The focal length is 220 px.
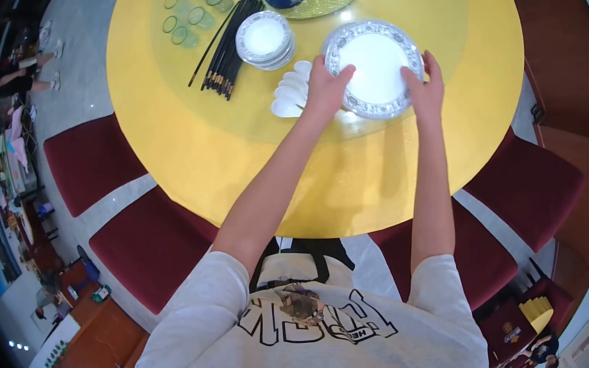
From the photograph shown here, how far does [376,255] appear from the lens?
1592 millimetres

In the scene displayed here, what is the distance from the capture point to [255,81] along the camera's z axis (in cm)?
51.0

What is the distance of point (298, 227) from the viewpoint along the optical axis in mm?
639

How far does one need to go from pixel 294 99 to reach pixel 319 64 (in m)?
0.15

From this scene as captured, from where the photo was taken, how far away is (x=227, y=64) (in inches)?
19.01

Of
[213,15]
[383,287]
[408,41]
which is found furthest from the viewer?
[383,287]

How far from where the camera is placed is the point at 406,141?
0.52m

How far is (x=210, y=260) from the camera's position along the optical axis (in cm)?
27.7

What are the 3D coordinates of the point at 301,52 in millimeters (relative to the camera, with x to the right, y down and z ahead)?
(15, -380, 565)

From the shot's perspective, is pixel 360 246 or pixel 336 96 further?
pixel 360 246

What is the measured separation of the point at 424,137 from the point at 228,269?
0.37 metres

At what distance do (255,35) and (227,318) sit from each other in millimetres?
491

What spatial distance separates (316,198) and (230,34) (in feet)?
1.61

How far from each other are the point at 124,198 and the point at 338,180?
2.19 m

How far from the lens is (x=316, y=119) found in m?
0.33

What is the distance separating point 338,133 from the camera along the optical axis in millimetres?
543

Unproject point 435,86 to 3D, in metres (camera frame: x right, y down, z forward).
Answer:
(0.245, -0.170, 0.307)

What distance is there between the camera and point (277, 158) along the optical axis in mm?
327

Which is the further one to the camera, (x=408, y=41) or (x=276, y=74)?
(x=276, y=74)

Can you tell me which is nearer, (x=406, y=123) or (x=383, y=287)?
(x=406, y=123)

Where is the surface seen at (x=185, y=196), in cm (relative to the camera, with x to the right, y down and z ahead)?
(-35.2, 4.3, 65.9)

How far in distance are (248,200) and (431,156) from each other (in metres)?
0.31

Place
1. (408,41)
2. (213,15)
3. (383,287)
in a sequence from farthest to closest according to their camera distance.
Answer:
(383,287)
(213,15)
(408,41)
